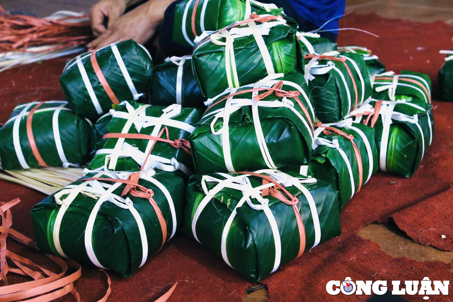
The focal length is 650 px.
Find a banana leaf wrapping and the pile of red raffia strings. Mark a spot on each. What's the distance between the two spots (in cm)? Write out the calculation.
Banana leaf wrapping: pixel (259, 218), depth ≈ 73.4 cm
Pile of red raffia strings: pixel (26, 32), depth ≈ 163.5 cm
Offset across the image ≈ 61.4 cm
Depth offset = 163.5 − 73.4 = 90.1 cm
Total distance = √(offset across the image² + depth offset²) = √(61.4² + 90.1²) = 109.0 cm
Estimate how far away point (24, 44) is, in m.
1.641
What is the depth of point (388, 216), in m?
0.847
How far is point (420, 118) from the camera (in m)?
0.928
